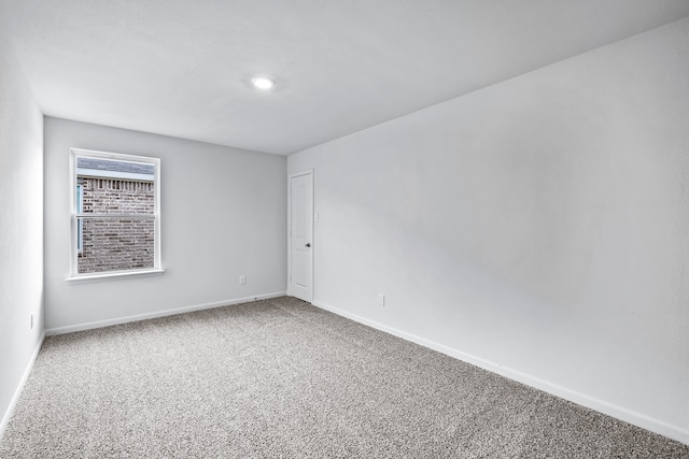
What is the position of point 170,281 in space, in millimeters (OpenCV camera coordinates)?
(-2277, 677, 4406)

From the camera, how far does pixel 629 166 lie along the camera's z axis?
206 cm

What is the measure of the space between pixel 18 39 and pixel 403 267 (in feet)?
11.1

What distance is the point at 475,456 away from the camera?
5.82ft

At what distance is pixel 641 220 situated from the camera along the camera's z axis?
2.02m

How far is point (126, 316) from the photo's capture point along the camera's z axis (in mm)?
4062

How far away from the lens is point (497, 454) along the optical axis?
5.89 ft

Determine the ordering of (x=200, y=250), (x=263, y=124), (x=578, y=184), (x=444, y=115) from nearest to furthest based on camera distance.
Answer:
1. (x=578, y=184)
2. (x=444, y=115)
3. (x=263, y=124)
4. (x=200, y=250)

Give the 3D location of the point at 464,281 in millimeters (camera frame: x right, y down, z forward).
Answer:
(1063, 458, 2980)

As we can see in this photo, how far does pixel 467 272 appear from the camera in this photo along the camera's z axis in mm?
2953

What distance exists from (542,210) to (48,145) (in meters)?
4.76

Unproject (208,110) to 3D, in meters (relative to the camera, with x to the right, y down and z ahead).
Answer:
(-1.35, -1.18, 3.33)

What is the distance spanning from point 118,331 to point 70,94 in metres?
2.45

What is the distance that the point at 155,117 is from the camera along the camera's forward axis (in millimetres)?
3559

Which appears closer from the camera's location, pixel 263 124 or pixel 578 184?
pixel 578 184

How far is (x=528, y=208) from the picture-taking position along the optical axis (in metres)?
2.54

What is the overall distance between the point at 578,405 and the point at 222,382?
99.6 inches

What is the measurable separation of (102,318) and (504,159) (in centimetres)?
456

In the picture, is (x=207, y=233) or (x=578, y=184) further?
(x=207, y=233)

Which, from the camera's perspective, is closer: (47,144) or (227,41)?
(227,41)

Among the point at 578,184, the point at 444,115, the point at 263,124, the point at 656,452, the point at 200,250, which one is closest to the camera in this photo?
the point at 656,452

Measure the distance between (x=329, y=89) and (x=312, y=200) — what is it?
2204 mm

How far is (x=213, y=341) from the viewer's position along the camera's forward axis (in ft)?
11.3
